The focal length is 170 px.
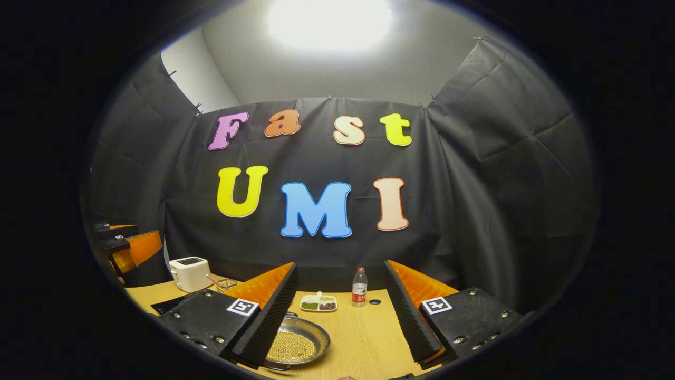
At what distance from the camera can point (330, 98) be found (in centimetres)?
106.6

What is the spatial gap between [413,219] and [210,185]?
3.948ft

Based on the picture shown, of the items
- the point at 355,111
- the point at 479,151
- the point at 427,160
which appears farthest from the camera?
the point at 355,111

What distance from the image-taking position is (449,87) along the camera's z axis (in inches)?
28.57

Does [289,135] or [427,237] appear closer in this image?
[427,237]

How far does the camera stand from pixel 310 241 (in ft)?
2.631

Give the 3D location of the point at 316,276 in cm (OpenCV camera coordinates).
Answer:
(-11.2, 47.6, 76.3)

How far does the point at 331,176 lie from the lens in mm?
887

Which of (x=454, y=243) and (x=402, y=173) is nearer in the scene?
(x=454, y=243)

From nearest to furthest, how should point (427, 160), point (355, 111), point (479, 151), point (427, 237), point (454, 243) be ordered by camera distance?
point (479, 151)
point (454, 243)
point (427, 237)
point (427, 160)
point (355, 111)

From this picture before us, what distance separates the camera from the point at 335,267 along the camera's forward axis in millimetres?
777

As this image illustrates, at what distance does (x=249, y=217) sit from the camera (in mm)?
815

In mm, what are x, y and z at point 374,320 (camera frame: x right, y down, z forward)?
(134, 534, 455)

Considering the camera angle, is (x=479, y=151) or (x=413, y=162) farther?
(x=413, y=162)

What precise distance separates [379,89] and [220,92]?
2.719 metres

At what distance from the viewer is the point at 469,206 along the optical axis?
23.78 inches

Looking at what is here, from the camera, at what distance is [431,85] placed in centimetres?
186.9

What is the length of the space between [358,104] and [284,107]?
52.7cm

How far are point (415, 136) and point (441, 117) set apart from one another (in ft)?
0.798

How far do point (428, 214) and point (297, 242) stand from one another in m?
0.713

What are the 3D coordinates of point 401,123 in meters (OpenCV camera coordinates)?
(0.416, -0.530, 0.993)

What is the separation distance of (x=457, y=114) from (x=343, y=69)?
206.6 centimetres

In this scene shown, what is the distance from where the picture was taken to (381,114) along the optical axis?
1.020 metres
